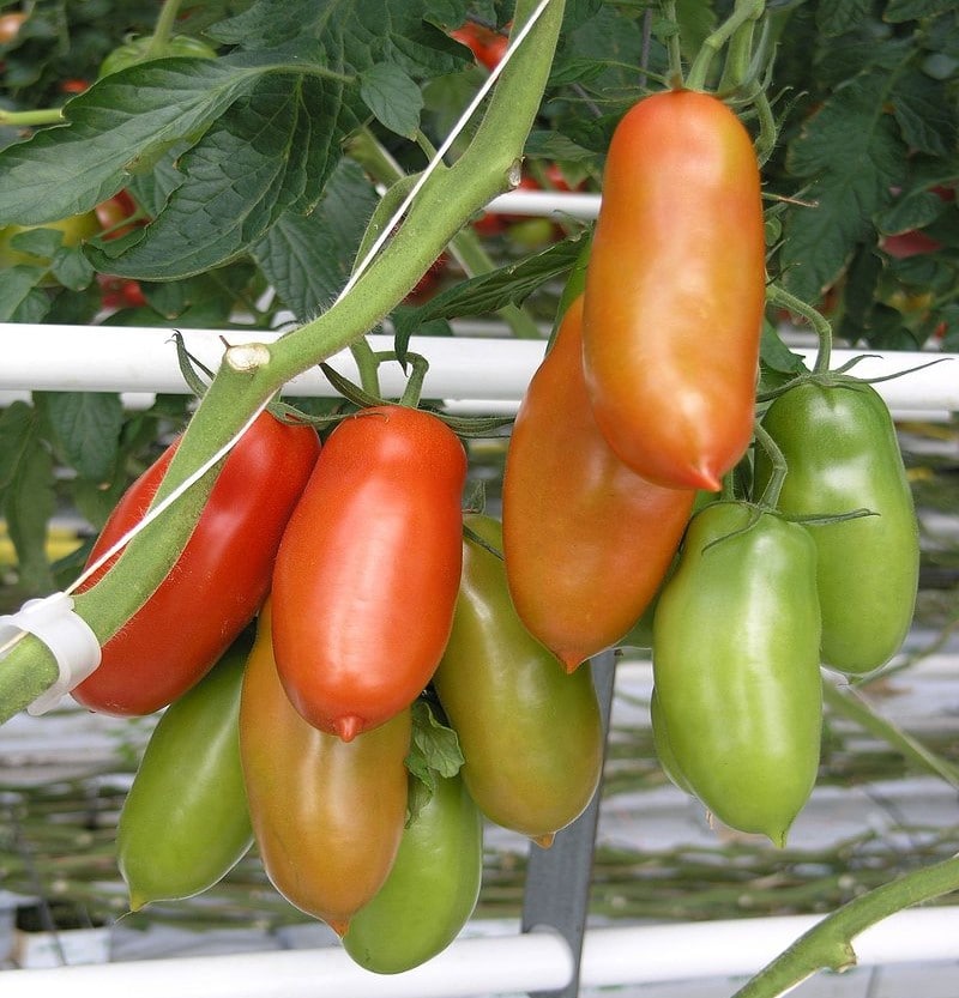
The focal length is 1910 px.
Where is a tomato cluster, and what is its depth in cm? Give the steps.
Pixel: (519, 587)
Edge pixels: (124, 875), (819, 372)
Apparent span = √((819 − 124)² + (875 − 372)²) = 858 px
Actual span ≈ 26.2 cm
Depth = focal length × actual span / apparent span = 1910 × 26.2 / 858 = 58.3 cm
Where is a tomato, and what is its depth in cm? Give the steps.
Pixel: (676, 291)
Edge pixels: (673, 485), (680, 90)
Apparent span = √((680 − 673)² + (485 − 90)²) = 395 px
Actual span ≈ 10.3 cm
Depth = focal length × actual span / apparent span = 1910 × 10.3 / 395 = 49.8 cm
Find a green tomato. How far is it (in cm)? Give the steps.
Pixel: (742, 665)
Edge pixels: (735, 502), (749, 830)
Apparent span = √((749 − 735)² + (830 − 502)²) = 328 px
Actual span ≈ 9.9 cm
Depth = focal length × actual span / apparent span = 1910 × 9.9 / 328 = 57.6 cm
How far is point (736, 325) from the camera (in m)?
0.496
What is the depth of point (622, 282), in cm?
50.1
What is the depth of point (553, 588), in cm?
55.7
